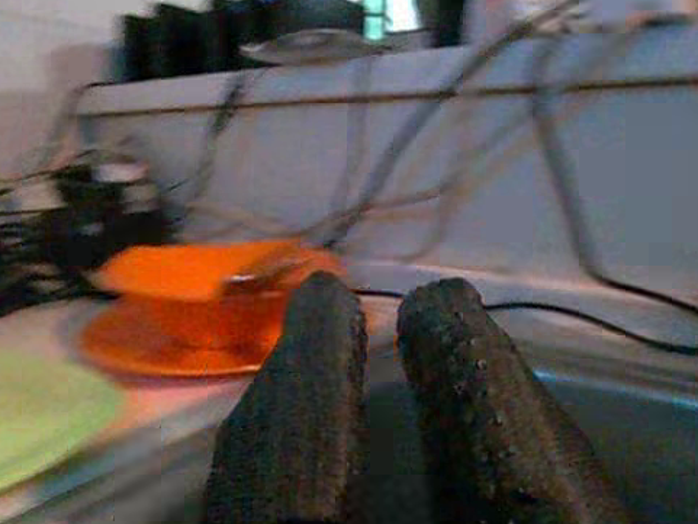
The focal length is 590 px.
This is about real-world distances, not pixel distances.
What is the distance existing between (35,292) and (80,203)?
157mm

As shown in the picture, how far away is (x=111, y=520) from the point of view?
0.818 feet

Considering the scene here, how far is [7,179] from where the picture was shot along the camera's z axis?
79.6 centimetres

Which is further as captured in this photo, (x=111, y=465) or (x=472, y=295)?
(x=111, y=465)

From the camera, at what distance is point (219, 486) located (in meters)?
0.06

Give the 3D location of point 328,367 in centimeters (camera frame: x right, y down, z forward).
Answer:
(-0.3, 1.3, 7.4)

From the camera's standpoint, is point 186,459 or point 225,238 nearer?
point 186,459

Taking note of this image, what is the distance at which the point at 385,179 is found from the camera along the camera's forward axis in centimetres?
54.7

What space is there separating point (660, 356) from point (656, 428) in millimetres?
68

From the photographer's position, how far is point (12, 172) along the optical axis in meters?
0.80

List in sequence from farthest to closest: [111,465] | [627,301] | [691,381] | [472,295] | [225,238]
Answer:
[225,238] > [627,301] > [691,381] > [111,465] > [472,295]

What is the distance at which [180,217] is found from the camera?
74.7 cm

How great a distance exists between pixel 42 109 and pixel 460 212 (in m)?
0.64

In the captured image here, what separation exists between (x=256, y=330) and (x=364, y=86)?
25.8cm

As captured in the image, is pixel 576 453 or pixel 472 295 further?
pixel 472 295

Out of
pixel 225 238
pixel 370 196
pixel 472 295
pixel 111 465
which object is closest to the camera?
pixel 472 295

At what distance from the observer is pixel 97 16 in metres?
0.86

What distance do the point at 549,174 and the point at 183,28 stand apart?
565 mm

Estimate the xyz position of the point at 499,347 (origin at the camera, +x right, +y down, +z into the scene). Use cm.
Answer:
(2.0, 1.1, 7.8)

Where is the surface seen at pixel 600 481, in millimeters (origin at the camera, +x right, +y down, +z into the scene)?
(27, 24, 62)

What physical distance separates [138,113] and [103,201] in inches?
6.47

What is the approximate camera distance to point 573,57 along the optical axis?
425mm

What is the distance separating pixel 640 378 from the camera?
0.39 metres
